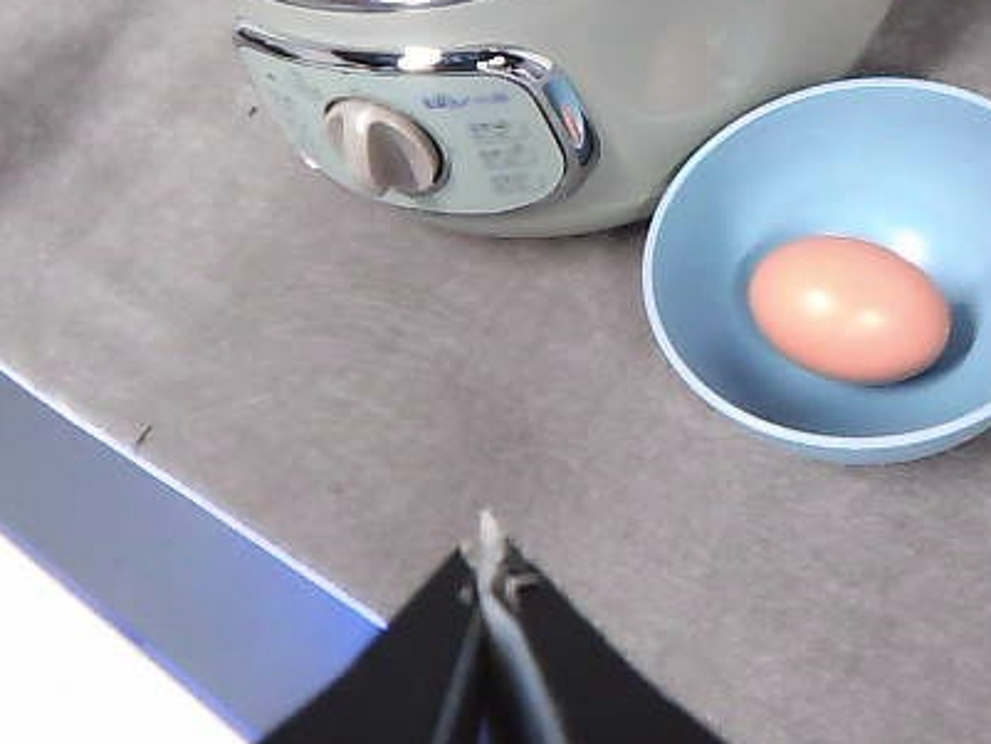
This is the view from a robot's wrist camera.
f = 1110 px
1. Tell me the width of the egg at (841,305) in the real world.
A) 12.5 centimetres B) 7.2 centimetres C) 4.1 centimetres
C) 4.1 centimetres
2. depth from camera for the egg at (841,305)
A) 32.9 centimetres B) 14.4 centimetres C) 21.8 centimetres
A) 32.9 centimetres
3. Work out how long the egg at (841,305) is.
A) 10.0 centimetres B) 5.8 centimetres C) 3.4 centimetres D) 17.2 centimetres
B) 5.8 centimetres
